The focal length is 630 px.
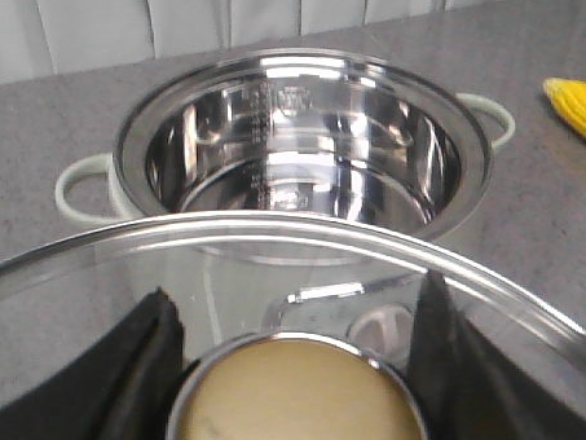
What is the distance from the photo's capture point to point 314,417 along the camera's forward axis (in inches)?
3.79

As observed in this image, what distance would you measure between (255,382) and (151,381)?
0.052 feet

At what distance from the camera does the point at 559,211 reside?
0.551 metres

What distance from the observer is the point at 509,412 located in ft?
0.269

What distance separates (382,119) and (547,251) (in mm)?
176

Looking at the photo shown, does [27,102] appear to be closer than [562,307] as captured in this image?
No

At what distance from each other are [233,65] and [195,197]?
0.104 m

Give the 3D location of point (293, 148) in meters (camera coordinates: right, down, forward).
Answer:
(0.000, -0.058, 0.512)

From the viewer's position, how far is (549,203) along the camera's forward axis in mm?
559

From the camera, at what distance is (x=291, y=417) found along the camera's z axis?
0.315 feet

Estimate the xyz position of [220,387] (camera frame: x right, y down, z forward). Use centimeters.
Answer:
(-1.1, 2.6, 9.9)

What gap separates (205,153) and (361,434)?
405 millimetres

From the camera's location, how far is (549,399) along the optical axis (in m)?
0.085

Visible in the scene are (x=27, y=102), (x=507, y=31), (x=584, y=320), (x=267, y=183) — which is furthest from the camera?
(x=507, y=31)

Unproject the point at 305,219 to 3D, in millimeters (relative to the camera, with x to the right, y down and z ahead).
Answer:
(4, 0, 198)

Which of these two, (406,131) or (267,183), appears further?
(267,183)

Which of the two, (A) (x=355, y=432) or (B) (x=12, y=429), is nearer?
(B) (x=12, y=429)

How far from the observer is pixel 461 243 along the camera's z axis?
35.7 cm

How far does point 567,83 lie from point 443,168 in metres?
0.311

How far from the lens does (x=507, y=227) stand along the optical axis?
0.535m

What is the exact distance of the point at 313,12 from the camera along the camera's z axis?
80.5 centimetres

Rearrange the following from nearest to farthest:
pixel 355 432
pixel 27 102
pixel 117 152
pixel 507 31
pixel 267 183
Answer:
1. pixel 355 432
2. pixel 117 152
3. pixel 267 183
4. pixel 27 102
5. pixel 507 31

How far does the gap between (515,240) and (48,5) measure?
523mm
